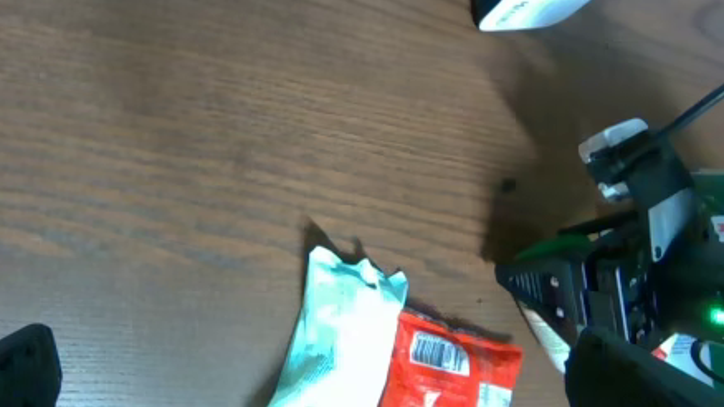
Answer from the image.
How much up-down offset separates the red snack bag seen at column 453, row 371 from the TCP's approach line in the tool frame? 212mm down
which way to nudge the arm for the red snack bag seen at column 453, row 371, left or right right
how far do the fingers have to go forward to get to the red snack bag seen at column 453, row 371 around 194mm
